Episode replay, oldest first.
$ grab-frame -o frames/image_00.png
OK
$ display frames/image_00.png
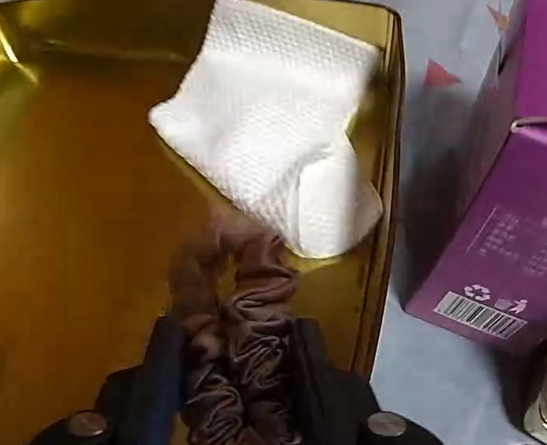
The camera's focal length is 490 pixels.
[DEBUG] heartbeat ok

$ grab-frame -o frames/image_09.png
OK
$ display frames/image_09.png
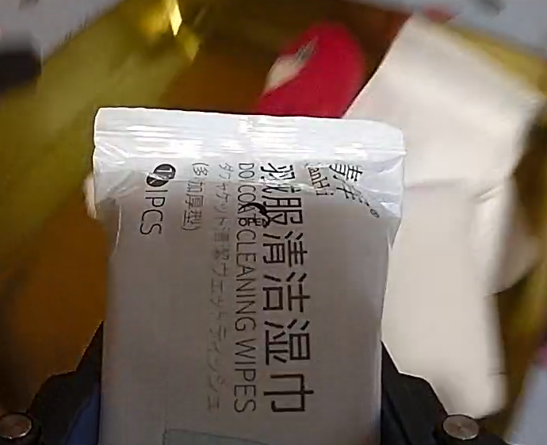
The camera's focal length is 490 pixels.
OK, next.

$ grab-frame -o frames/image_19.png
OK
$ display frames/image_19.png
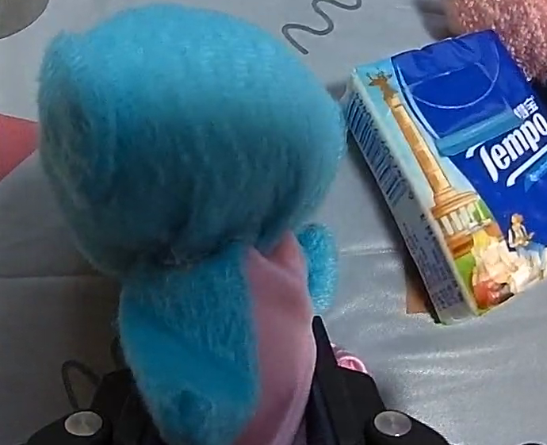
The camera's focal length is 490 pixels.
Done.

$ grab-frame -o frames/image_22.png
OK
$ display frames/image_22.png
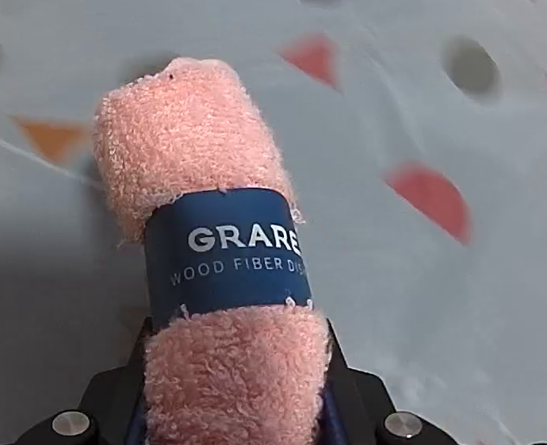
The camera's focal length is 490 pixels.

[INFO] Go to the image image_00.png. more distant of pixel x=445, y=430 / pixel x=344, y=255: pixel x=344, y=255
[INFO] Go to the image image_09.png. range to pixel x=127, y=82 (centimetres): 30.9
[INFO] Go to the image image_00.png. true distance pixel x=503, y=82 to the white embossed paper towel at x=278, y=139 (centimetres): 11.7
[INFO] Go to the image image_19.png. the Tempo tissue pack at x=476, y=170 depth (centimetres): 11.6
